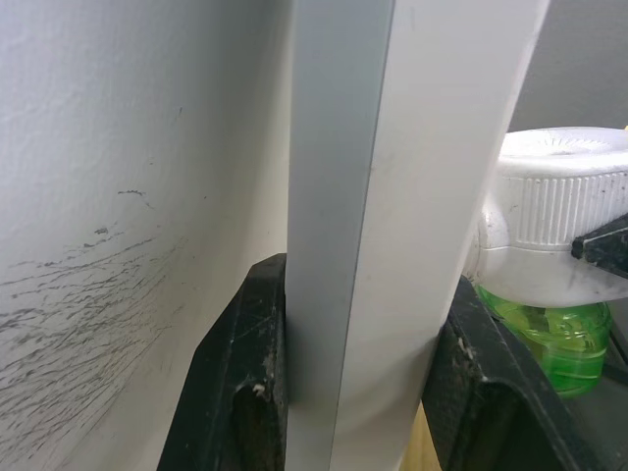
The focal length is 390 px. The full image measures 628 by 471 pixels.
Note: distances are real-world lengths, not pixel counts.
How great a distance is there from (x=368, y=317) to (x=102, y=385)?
0.071 m

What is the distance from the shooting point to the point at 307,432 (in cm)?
8.0

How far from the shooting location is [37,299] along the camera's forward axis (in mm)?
70

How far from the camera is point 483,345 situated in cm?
6.1

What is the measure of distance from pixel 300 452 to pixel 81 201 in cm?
6.9

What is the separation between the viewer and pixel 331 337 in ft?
0.214

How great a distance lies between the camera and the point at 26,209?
63 mm

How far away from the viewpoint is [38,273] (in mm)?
68

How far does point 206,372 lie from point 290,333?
0.052ft

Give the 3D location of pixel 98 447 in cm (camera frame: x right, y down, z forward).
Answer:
(-5.4, 5.4, 9.8)

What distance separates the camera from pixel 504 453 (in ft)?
0.193

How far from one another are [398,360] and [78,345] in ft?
0.219

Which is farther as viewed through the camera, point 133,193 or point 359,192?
point 133,193

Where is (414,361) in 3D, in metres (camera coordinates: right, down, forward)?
(0.018, 0.023, 0.069)

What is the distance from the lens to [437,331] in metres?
0.066

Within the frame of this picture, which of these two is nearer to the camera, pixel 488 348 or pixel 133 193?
pixel 488 348

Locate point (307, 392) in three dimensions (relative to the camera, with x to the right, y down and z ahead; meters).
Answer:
(-0.001, 0.030, 0.074)

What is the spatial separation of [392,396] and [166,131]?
75 millimetres

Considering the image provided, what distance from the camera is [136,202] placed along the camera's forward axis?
8.6cm

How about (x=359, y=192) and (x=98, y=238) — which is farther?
(x=98, y=238)

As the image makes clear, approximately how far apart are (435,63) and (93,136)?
0.198 feet
